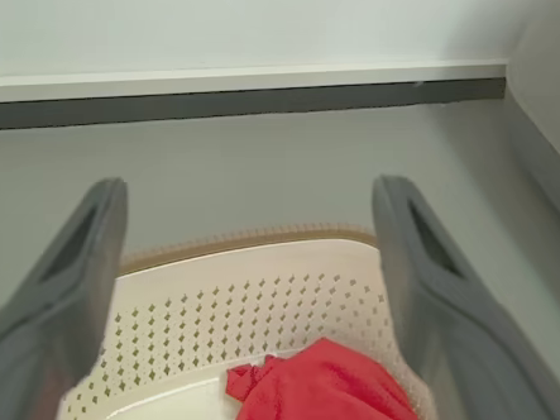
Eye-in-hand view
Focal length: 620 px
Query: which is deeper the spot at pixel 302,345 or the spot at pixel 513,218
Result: Seen from the camera, of the spot at pixel 302,345 and the spot at pixel 513,218 the further one is the spot at pixel 513,218.
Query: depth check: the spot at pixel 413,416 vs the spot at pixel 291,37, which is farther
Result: Of the spot at pixel 413,416 and the spot at pixel 291,37, the one sitting further away is the spot at pixel 291,37.
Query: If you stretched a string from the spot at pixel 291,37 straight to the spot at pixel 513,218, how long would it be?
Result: A string stretched from the spot at pixel 291,37 to the spot at pixel 513,218 would measure 318 millimeters.
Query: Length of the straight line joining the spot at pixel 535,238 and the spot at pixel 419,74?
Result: As the crow flies, the spot at pixel 535,238 to the spot at pixel 419,74 is 245 millimeters.
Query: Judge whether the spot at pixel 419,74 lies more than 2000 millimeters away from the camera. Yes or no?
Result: No
